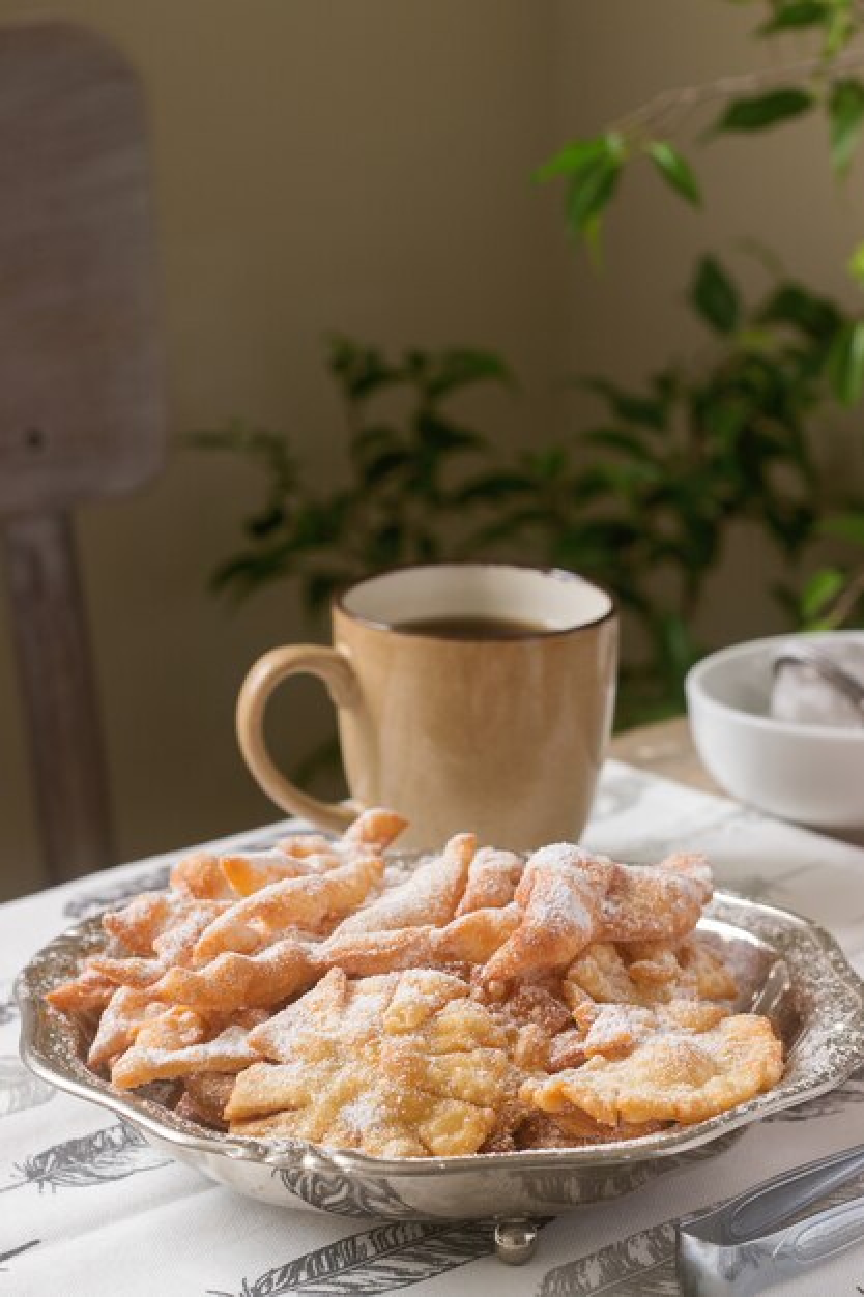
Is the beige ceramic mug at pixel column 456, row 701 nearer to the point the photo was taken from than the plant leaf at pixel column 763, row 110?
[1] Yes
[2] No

[1]

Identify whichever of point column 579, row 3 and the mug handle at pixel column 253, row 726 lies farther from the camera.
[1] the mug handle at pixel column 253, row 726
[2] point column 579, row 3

[2]

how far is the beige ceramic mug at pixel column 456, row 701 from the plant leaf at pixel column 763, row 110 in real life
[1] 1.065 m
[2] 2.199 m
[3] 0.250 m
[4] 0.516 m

[4]

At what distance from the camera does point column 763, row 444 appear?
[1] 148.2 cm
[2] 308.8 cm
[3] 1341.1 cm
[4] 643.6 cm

[1]

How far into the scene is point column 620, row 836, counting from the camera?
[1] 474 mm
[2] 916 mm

[2]

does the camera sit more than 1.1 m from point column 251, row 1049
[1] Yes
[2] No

[2]

